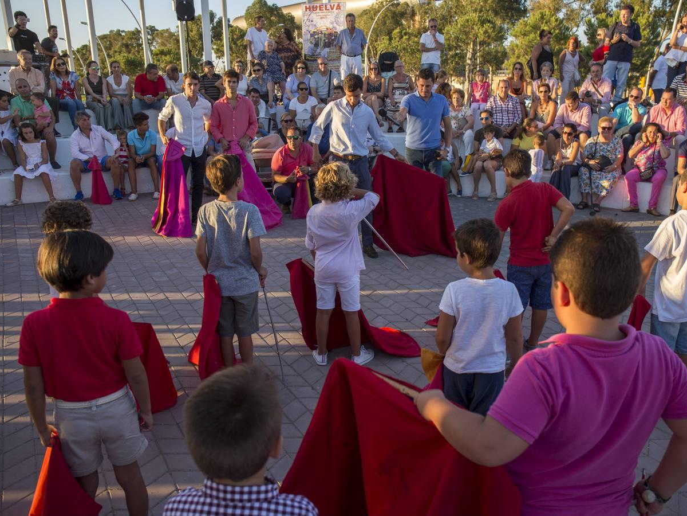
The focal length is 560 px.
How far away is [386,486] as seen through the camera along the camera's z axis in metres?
2.08

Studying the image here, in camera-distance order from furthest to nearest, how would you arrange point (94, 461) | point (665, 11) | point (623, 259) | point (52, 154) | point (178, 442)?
point (665, 11) > point (52, 154) > point (178, 442) > point (94, 461) > point (623, 259)

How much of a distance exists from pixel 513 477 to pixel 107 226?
8.75 metres

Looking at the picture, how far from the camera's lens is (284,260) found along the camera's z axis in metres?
7.48

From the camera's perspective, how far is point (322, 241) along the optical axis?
14.2ft

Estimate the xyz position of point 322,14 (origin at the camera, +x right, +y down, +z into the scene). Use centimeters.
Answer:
(-67, -763, 1751)

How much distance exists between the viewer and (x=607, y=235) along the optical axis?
1.54 metres

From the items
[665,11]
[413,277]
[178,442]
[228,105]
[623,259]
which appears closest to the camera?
[623,259]

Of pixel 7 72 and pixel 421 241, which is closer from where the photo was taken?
pixel 421 241

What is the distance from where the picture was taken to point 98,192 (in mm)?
10615

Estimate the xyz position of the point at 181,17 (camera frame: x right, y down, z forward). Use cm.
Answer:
(-474, -702, 1645)

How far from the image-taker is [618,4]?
31.3 meters

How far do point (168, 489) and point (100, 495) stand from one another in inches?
14.8

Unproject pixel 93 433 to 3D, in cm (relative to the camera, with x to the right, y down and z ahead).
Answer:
(-114, 80, 259)

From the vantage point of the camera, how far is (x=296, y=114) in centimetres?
1258

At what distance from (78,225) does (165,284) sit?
3178mm

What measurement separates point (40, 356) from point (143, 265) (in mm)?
5035

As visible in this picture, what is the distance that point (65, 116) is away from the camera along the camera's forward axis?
525 inches

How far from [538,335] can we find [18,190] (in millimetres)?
9755

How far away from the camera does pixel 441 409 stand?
1.62 metres

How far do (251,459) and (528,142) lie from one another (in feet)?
35.9

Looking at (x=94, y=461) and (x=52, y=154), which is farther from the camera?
(x=52, y=154)

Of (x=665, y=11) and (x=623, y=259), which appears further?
(x=665, y=11)
